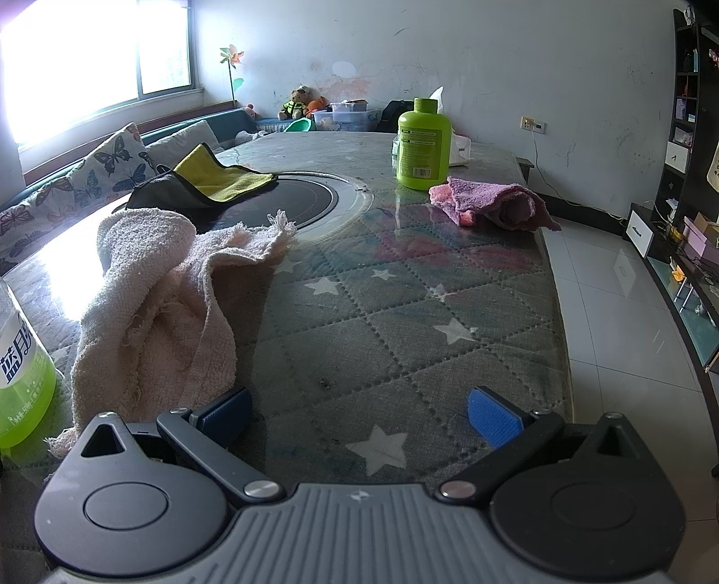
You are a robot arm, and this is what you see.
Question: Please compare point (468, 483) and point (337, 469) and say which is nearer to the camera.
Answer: point (468, 483)

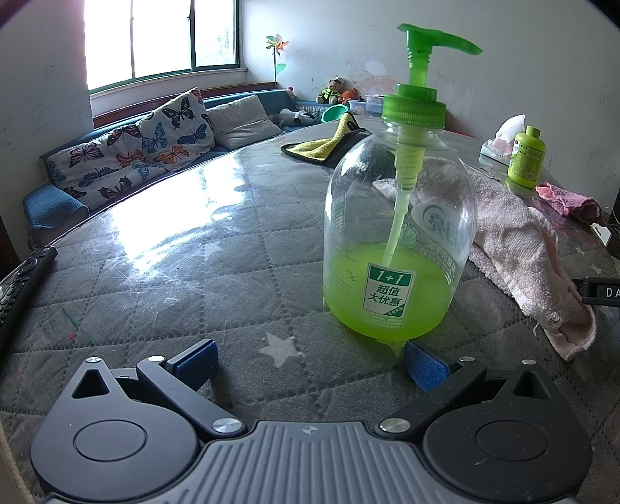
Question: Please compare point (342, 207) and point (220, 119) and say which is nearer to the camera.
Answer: point (342, 207)

